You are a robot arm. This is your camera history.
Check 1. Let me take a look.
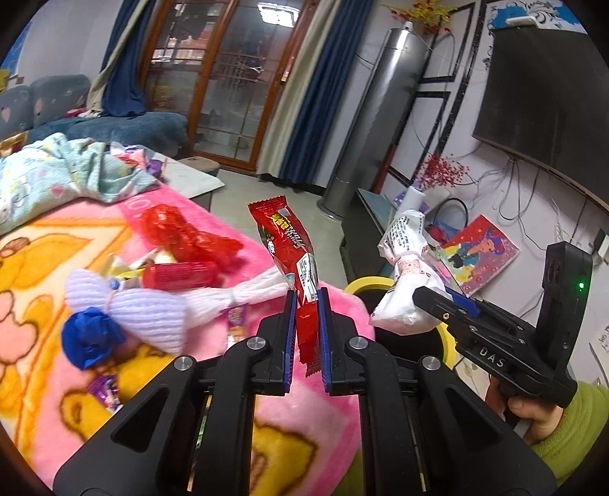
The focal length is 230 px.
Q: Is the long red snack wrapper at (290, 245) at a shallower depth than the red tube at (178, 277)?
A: yes
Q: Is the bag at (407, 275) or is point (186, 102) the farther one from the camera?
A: point (186, 102)
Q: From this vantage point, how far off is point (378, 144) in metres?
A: 1.737
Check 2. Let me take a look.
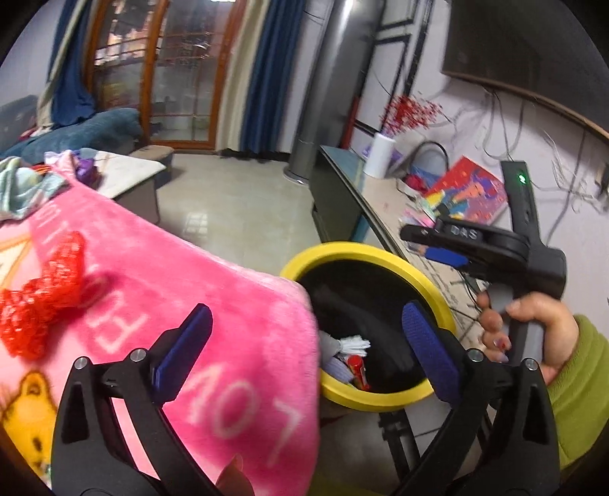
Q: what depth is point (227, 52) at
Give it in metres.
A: 1.511
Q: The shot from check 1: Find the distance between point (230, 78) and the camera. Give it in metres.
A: 1.893
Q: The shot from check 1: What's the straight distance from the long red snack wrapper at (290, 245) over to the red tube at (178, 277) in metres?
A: 0.153
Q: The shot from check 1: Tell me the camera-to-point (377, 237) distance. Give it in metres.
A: 1.032
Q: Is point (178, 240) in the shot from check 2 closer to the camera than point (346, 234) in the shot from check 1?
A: yes
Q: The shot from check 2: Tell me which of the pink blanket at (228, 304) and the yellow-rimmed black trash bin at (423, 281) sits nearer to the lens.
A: pink blanket
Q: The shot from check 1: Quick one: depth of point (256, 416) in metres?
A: 0.165
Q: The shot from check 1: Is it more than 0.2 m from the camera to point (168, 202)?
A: yes
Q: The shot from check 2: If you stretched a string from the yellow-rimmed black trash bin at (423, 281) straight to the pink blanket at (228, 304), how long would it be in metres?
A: 0.318
